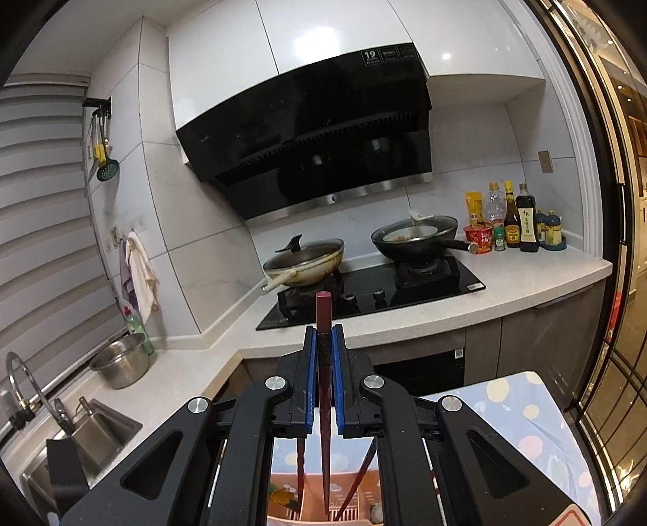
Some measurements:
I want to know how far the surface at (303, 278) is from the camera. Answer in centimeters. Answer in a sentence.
Seen from the camera, the surface at (303, 278) lies at a depth of 84.4 cm.
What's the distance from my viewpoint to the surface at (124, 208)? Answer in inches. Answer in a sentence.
The surface at (124, 208) sits 26.4 in from the camera.
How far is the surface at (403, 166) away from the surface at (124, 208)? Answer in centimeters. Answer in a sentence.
The vector from the surface at (403, 166) to the surface at (124, 208) has a length of 109.5 cm.
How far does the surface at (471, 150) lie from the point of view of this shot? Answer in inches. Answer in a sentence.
The distance from the camera to the surface at (471, 150) is 36.1 in.
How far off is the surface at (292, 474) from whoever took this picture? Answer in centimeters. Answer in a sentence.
Looking through the camera, the surface at (292, 474) is about 21.5 cm away.
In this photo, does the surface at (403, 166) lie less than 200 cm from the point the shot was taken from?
Yes.
